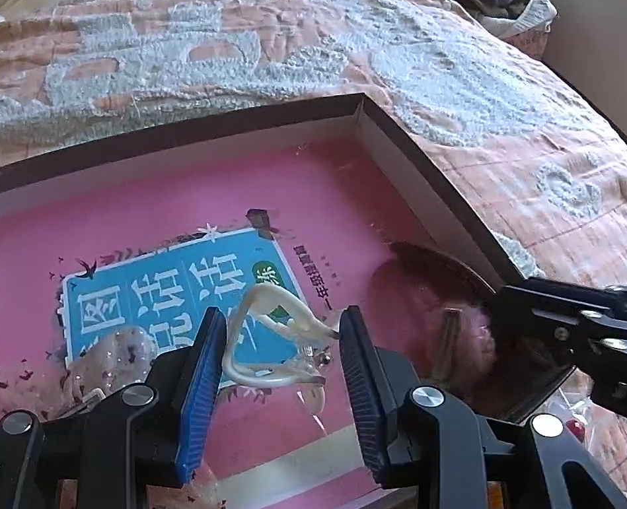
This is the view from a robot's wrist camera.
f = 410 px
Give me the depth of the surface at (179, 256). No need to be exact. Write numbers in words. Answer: Twenty-one centimetres.
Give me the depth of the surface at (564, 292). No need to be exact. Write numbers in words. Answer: Sixteen centimetres.
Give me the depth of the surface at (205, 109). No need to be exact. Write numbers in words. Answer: Twenty-nine centimetres.
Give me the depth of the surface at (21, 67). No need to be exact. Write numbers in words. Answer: Thirty-one centimetres.
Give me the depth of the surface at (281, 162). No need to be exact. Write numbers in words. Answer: Twenty-seven centimetres.
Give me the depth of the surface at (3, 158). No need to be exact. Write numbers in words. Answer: Twenty-four centimetres.
